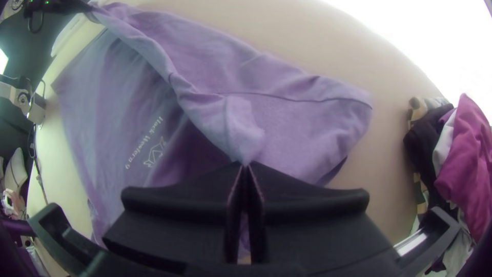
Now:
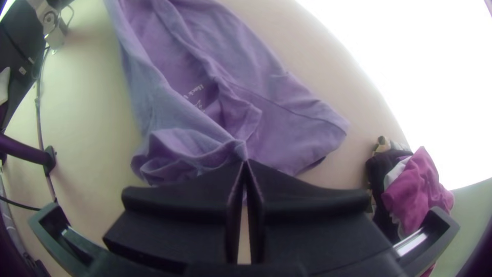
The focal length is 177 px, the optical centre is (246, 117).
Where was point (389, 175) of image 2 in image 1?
[437, 150]
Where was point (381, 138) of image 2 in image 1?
[413, 100]
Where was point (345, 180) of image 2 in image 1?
[383, 172]
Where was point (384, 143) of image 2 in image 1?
[418, 106]
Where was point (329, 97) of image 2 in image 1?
[332, 69]
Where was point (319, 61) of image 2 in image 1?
[304, 29]
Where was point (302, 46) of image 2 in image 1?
[275, 19]
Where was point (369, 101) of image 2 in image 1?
[383, 57]
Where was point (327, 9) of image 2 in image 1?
out of view
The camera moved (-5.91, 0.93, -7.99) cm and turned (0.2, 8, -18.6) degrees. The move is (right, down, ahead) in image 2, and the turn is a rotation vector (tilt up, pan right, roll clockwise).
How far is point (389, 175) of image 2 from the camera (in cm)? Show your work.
In image 1: (437, 150)
Lens distortion: too large to triangulate
Estimated depth ≈ 22.2 cm
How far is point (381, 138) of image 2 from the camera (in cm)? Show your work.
In image 1: (413, 100)
Lens distortion: too large to triangulate
Estimated depth ≈ 28.7 cm
